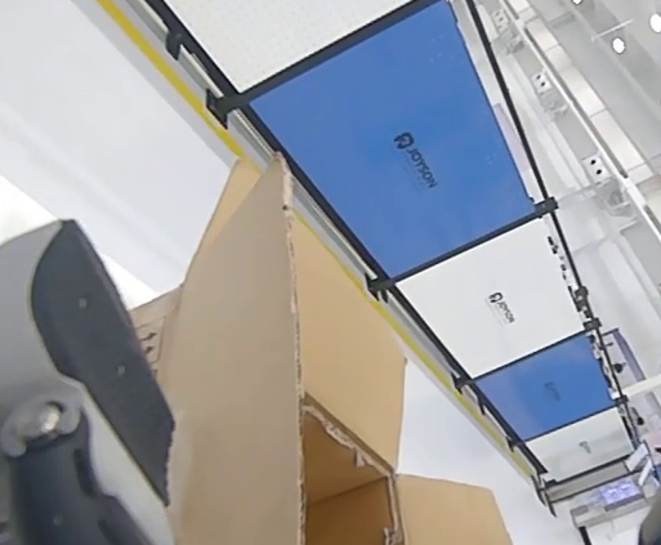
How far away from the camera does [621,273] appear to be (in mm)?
6801

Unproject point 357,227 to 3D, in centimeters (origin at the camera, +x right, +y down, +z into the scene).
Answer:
(14.5, -23.2, 314.5)

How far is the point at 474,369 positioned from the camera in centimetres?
417.2

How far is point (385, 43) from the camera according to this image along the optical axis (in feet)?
7.948

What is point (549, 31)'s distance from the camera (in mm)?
8103

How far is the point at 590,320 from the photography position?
12.827 feet

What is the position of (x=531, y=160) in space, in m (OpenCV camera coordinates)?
(1.000, -0.557, 2.960)

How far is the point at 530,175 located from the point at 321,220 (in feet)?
3.540

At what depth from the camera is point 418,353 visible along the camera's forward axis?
144.30 inches

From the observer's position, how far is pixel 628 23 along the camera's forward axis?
7457 mm

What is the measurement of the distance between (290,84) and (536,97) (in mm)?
6123

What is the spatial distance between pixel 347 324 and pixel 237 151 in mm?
2173

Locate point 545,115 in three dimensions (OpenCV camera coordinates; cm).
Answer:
(277.1, -202.8, 761.5)

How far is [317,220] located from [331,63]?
827mm

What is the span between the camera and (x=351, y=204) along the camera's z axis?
9.931 feet

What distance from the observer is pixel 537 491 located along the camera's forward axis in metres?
5.238

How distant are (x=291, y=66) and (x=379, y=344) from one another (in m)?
2.077
